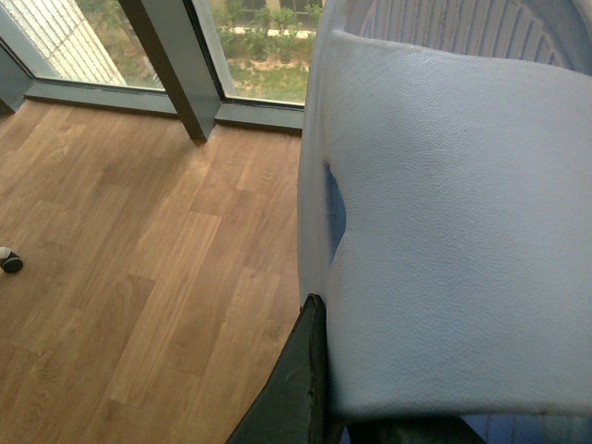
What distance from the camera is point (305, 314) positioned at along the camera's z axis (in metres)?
0.081

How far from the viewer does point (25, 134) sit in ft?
4.094

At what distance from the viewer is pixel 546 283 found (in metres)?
0.061

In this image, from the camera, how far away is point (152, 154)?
113.3 centimetres

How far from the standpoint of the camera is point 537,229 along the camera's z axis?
0.211ft

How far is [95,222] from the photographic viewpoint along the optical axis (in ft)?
3.361

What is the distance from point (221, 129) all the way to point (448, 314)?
1160mm

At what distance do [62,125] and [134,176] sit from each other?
1.321 feet

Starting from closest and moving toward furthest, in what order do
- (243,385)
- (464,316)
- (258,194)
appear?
(464,316)
(243,385)
(258,194)

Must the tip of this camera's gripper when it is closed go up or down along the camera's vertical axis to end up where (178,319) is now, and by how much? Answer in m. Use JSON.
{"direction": "down", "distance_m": 0.194}

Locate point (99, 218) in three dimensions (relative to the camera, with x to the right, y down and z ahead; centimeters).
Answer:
(-55.0, -2.3, 102.9)

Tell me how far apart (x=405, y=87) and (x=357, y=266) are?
39 mm

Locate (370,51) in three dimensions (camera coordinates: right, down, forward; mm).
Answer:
(18, -42, 88)

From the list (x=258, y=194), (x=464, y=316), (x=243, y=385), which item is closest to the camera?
(x=464, y=316)

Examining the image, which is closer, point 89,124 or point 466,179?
point 466,179

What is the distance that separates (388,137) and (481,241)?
2.7cm

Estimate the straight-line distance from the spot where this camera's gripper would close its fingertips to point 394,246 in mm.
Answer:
39

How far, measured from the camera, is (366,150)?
0.077m

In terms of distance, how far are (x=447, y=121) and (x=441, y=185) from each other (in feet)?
0.049

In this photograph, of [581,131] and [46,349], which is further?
[46,349]

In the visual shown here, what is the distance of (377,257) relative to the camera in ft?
0.226

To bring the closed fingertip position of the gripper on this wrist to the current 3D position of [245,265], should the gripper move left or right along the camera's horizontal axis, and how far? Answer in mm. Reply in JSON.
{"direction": "left", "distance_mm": 132}

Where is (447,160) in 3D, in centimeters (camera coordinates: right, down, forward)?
(2.8, -1.2, 6.9)

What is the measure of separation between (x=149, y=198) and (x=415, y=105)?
1.071m

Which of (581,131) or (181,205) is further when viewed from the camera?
(181,205)

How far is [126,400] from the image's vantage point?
776 mm

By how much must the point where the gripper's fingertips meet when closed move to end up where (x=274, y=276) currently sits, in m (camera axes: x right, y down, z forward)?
(-0.060, 0.096, 0.784)
